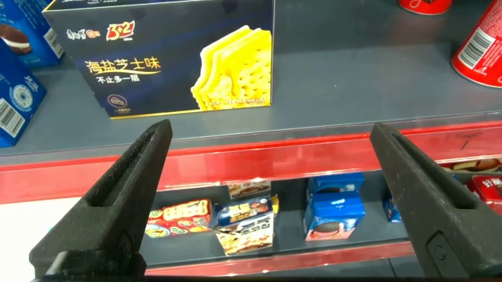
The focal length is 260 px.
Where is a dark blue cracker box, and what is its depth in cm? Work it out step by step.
Location: (180, 58)
Endpoints: (72, 59), (271, 59)
Span in pixels = 271 - 72 = 199 px
Actual span ≈ 15.7 cm
Depth = focal length · actual span / span in pixels = 260 · 15.7 / 199 = 20.5 cm
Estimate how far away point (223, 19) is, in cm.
18.4
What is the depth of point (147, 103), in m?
0.235
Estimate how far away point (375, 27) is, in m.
0.338
